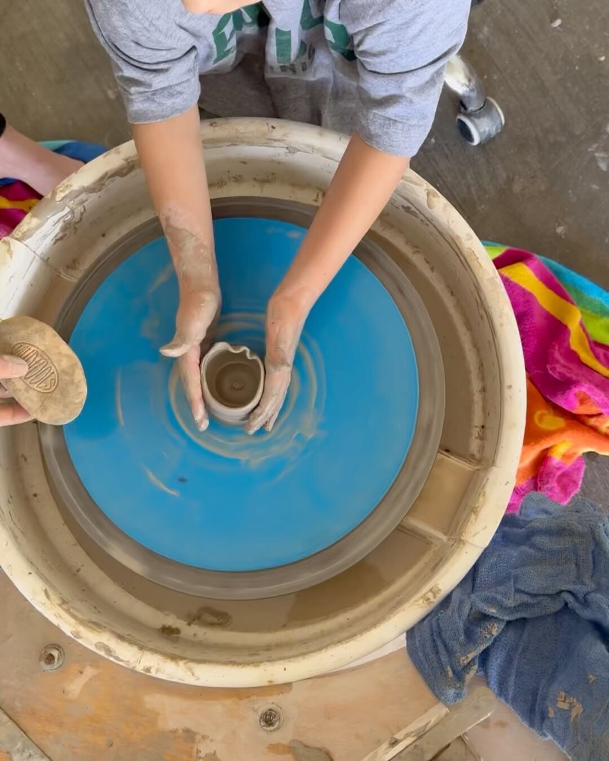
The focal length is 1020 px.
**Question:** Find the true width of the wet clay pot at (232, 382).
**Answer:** 5.2 cm.

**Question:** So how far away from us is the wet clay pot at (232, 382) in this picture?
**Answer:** 85.2 cm.

